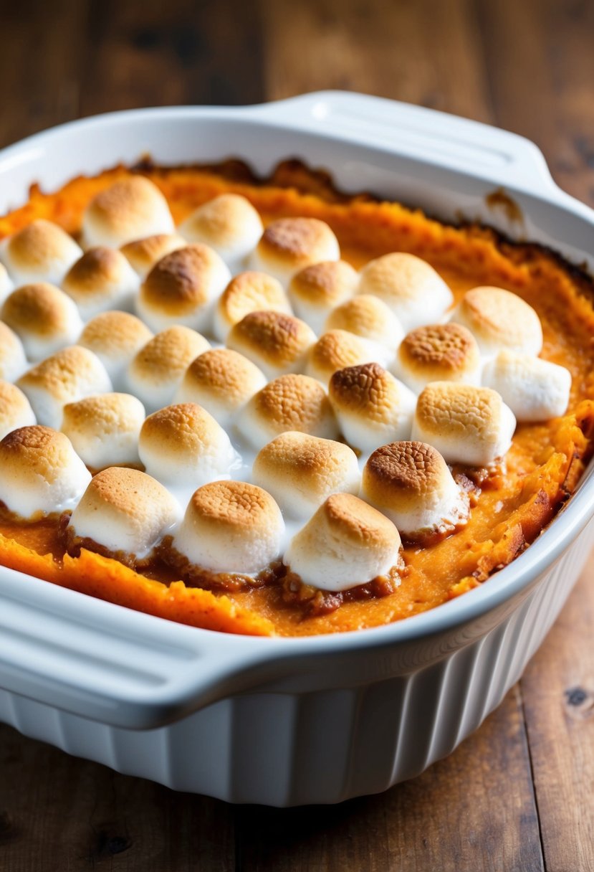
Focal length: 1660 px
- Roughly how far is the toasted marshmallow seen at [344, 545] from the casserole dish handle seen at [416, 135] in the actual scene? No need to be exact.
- 20 centimeters.
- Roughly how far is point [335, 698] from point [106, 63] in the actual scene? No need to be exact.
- 42 centimeters.
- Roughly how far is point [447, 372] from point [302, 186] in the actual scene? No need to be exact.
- 13 centimeters.
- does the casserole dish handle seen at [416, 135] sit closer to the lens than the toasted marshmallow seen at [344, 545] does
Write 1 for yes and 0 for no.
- 0
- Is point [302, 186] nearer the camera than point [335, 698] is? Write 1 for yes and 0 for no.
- 0
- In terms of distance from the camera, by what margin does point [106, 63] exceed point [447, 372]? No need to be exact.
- 27 centimeters.
